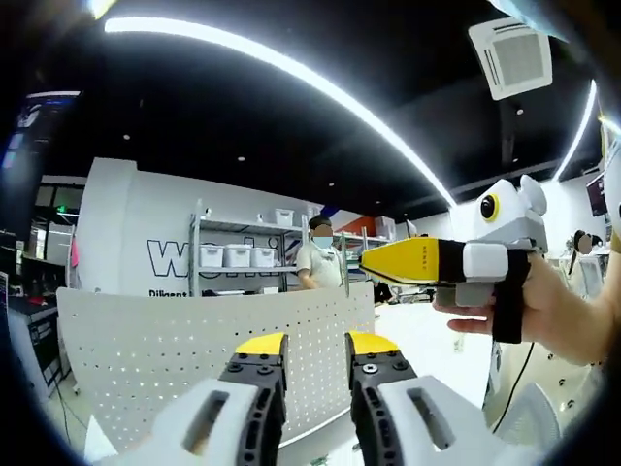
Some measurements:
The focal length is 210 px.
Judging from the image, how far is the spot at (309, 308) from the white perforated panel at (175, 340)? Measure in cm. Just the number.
26
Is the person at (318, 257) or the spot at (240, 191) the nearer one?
person at (318, 257)
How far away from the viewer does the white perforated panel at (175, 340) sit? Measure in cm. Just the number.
22
